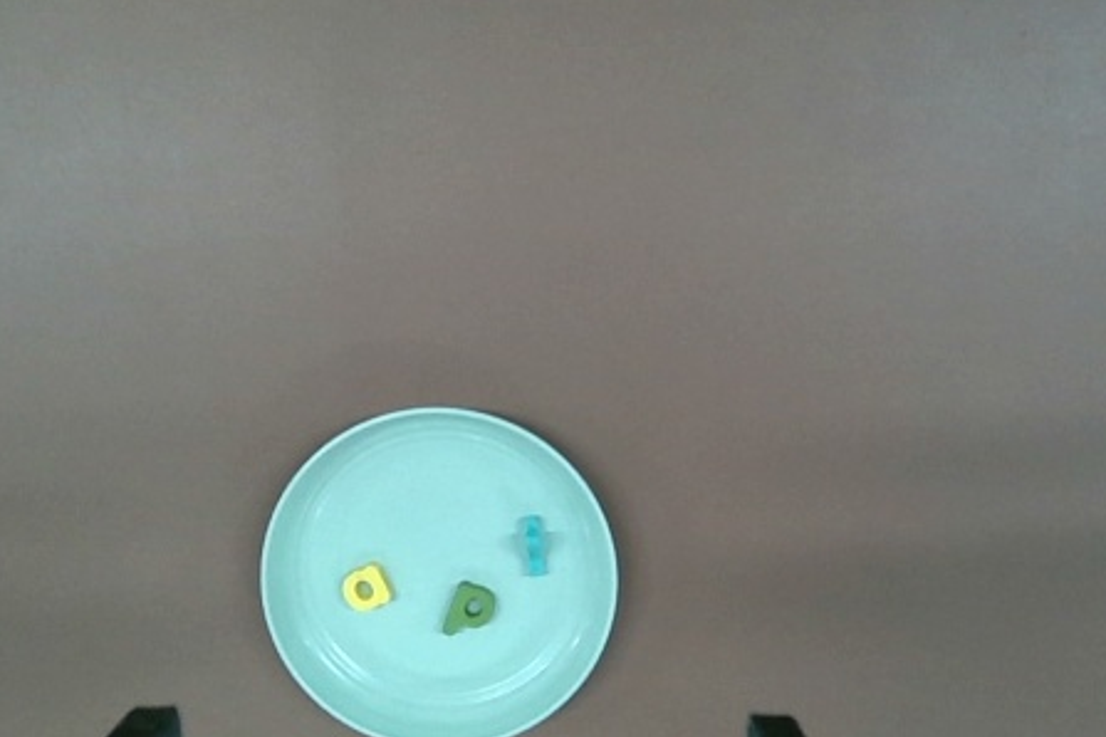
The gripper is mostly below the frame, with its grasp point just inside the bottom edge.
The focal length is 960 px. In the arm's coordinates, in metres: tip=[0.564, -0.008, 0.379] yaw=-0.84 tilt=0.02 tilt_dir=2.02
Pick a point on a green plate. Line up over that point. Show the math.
Green plate: at (421, 493)
Where the gripper would land: (522, 418)
Offset right in the picture ~ -0.059 m
Offset up in the picture ~ -0.041 m
Picture right, in the arm's axes = (cos(yaw), sin(yaw)) = (cos(-0.84), sin(-0.84)) = (0.667, -0.745)
Picture up, in the arm's axes = (-sin(yaw), cos(yaw)) = (0.745, 0.667)
Move = offset right * picture right + offset up * picture up = -0.059 * (0.667, -0.745) + (-0.041) * (0.745, 0.667) = (-0.070, 0.017) m
New position = tip + move = (0.564, -0.008) + (-0.070, 0.017) = (0.494, 0.009) m
Length of the move = sqrt((-0.070)**2 + 0.017**2) = 0.072 m
Already lined up (within 0.02 m)? 0.072 >= 0.02, so no
